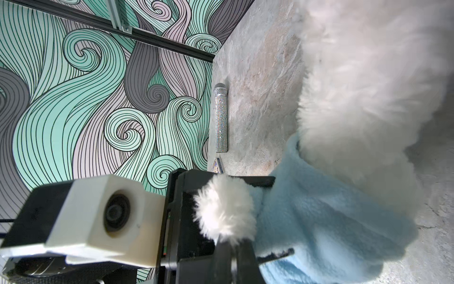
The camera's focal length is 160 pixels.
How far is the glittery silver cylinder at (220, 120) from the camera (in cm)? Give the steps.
Real size ≈ 22.5 cm
Edge pixels: (220, 83), (221, 152)
Apparent size = √((221 - 220)² + (152 - 83)²) = 69 px
Distance = focal length · real size / apparent size = 160 · 22.5 / 69 = 52.2 cm
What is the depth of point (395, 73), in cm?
7.9
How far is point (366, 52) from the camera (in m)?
0.080
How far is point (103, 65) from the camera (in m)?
0.617
